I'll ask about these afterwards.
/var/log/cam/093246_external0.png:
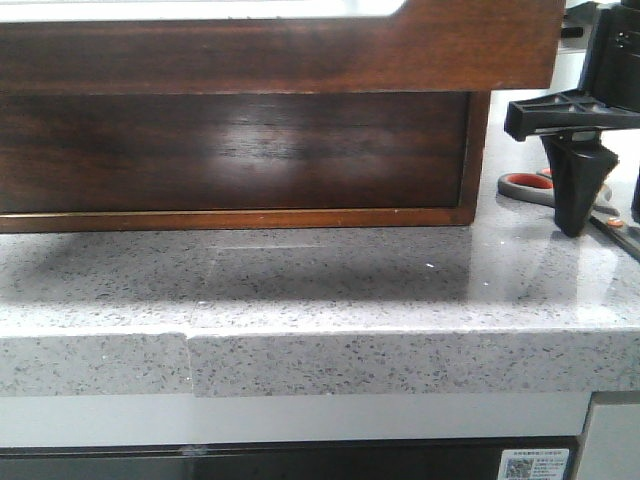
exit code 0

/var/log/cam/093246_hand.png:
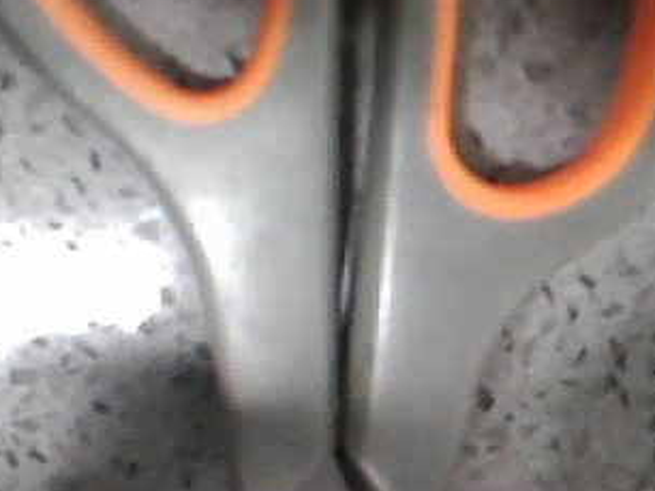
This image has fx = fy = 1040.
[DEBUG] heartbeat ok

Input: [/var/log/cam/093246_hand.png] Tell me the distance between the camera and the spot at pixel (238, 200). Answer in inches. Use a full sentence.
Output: The spot at pixel (238, 200) is at a depth of 4.3 in.
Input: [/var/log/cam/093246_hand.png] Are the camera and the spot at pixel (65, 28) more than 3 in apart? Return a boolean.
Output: true
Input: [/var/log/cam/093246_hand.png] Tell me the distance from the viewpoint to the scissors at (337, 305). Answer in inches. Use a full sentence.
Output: The scissors at (337, 305) lie at roughly 4.5 in from the camera.
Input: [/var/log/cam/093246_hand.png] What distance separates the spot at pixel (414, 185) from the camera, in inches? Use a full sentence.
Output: The spot at pixel (414, 185) lies at roughly 4.3 in from the camera.
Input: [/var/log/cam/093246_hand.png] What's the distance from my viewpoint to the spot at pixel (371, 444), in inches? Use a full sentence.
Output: From where the picture was taken, the spot at pixel (371, 444) is about 4.5 in away.
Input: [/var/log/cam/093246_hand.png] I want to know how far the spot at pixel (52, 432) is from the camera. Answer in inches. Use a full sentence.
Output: From the lens, the spot at pixel (52, 432) is about 4.8 in away.
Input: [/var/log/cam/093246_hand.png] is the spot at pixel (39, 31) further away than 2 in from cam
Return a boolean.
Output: true
